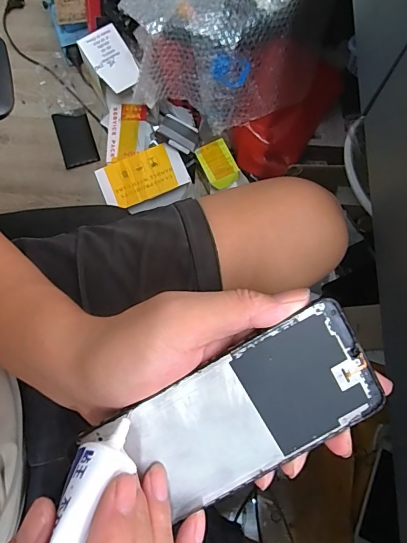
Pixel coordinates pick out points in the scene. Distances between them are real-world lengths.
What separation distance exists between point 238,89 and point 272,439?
0.682 metres

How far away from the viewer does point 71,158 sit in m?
1.027

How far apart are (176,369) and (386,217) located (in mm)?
361

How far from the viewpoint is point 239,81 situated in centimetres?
73.8

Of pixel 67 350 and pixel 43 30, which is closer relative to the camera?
pixel 67 350

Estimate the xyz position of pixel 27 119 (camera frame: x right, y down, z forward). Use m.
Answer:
(-0.468, -0.405, 1.061)

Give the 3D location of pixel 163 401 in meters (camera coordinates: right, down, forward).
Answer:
(-0.021, 0.068, 0.208)

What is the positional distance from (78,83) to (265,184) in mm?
881

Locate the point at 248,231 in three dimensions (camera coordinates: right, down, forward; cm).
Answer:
(4.3, -3.8, 37.9)

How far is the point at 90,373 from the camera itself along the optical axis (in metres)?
0.199

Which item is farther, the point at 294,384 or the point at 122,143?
the point at 122,143

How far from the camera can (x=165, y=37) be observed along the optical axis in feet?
2.311

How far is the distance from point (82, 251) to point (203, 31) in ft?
1.648

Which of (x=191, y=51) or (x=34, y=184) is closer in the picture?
(x=191, y=51)

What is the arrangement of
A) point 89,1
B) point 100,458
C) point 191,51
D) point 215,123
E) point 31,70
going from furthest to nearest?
1. point 31,70
2. point 89,1
3. point 215,123
4. point 191,51
5. point 100,458

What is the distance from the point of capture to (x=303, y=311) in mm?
205

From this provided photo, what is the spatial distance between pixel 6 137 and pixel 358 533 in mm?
1130

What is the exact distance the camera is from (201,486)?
8.66 inches

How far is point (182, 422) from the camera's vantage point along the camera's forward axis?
0.694ft

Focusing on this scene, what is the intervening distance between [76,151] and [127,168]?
0.704 feet

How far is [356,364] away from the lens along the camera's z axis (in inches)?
8.41

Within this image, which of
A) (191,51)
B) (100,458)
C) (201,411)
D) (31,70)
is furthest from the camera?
(31,70)

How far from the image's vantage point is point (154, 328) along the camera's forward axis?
0.623 ft
